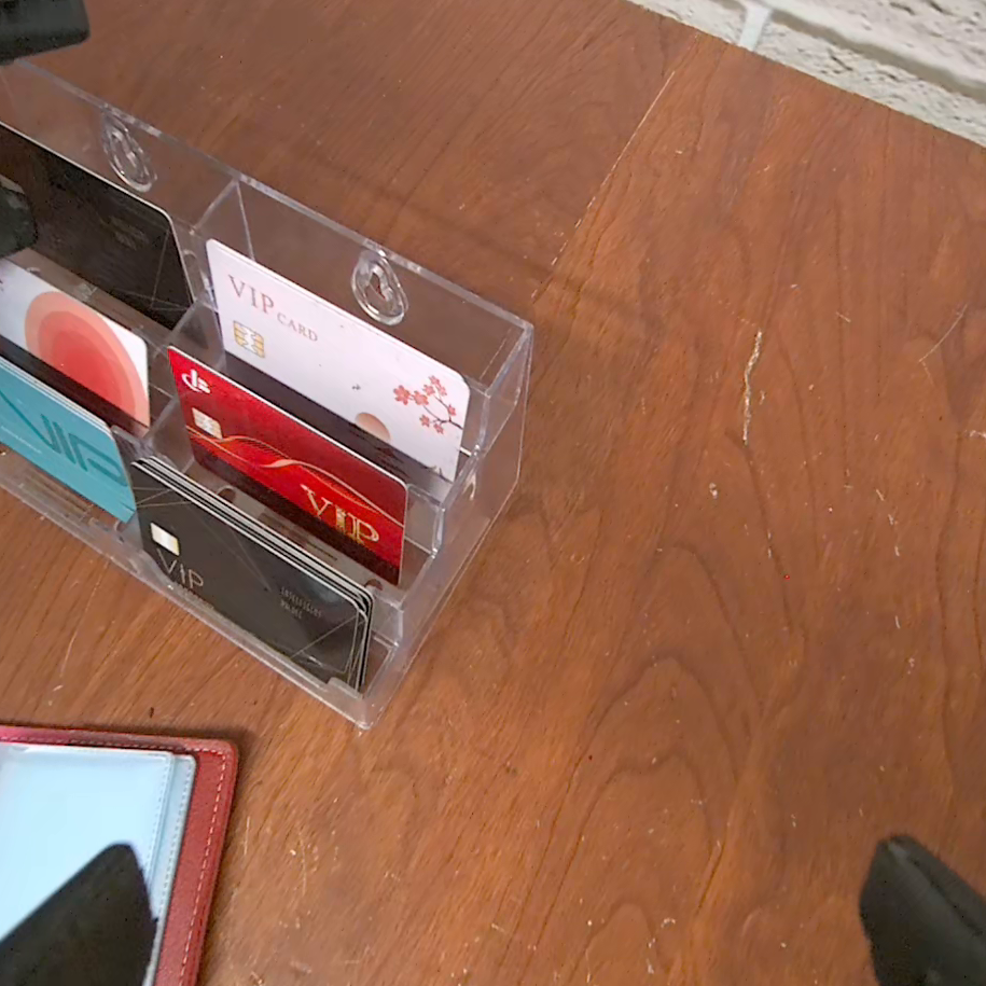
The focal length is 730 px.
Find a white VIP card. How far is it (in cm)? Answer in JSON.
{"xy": [344, 362], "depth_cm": 20.5}
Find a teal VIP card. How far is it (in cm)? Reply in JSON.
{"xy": [42, 429], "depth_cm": 25.3}
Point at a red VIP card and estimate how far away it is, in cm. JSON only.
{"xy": [300, 487], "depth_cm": 23.1}
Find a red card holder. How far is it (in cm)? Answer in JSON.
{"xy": [206, 843], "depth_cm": 22.8}
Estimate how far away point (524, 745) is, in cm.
24.9
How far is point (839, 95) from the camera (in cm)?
37.7
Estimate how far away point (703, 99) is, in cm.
37.4
